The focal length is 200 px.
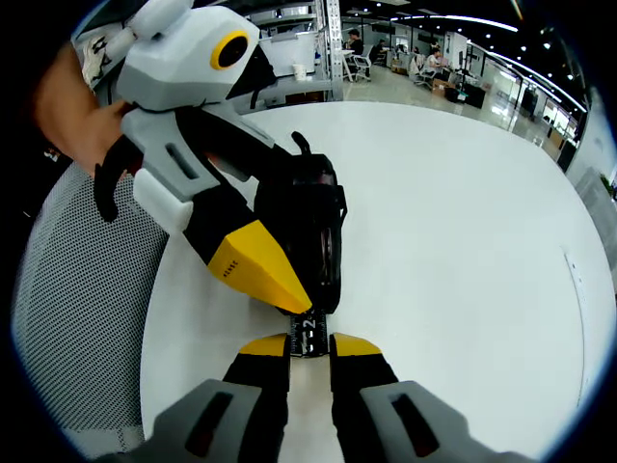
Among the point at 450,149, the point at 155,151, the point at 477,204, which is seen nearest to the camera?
the point at 155,151

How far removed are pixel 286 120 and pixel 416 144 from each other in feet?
0.79

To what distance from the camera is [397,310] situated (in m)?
0.14

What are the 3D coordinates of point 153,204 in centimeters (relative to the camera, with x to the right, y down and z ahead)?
(-6.5, -1.4, 6.4)

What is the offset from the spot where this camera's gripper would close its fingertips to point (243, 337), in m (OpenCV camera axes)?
(-0.055, 0.012, 0.008)

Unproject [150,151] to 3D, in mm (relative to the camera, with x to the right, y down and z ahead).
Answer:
(-69, -37, 60)

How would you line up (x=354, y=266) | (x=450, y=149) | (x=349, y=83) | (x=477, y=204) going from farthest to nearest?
(x=349, y=83), (x=450, y=149), (x=477, y=204), (x=354, y=266)

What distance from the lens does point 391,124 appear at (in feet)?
1.01

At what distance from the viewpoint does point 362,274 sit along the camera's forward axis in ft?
0.51

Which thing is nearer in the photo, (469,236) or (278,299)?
(278,299)

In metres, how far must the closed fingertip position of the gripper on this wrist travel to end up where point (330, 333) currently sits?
0.01

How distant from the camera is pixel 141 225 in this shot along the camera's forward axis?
18.1cm

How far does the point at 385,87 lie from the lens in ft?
9.08

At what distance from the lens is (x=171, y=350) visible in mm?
124

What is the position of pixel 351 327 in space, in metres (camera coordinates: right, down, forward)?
(0.028, 0.063, 0.132)

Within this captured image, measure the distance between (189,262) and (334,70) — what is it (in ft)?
2.92

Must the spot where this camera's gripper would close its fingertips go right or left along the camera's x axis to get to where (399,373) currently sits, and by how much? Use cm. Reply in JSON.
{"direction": "right", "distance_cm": 5.6}

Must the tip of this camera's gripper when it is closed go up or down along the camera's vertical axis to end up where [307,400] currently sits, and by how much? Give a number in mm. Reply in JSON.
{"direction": "down", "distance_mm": 46}

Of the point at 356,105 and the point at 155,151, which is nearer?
the point at 155,151

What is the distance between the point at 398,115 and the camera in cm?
33.7

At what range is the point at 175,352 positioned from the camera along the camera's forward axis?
0.405 feet

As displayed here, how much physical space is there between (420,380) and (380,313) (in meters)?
0.06

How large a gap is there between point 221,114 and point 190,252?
137 millimetres

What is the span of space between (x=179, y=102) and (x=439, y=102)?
13.006 ft

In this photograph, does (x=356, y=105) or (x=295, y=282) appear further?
(x=356, y=105)

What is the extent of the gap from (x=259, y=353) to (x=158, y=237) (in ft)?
0.69

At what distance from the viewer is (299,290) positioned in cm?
9.1
